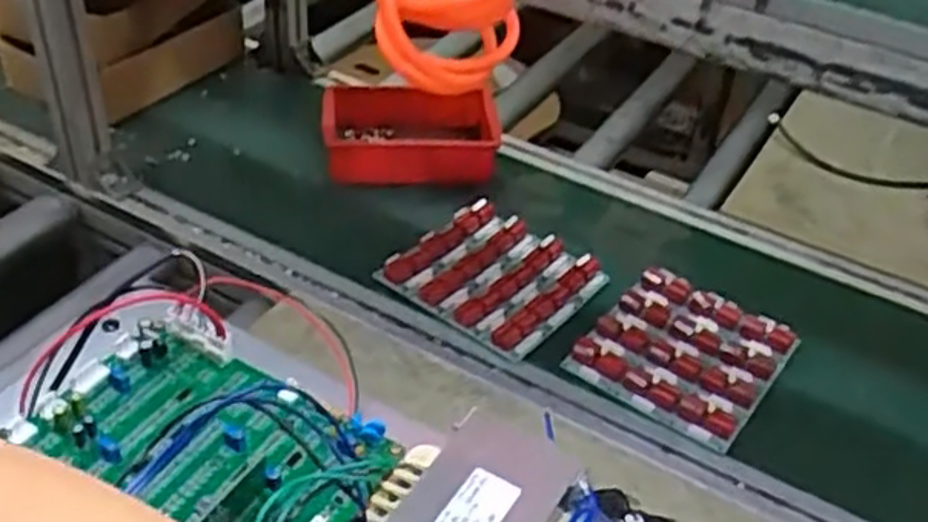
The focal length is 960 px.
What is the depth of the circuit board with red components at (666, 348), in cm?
92.3
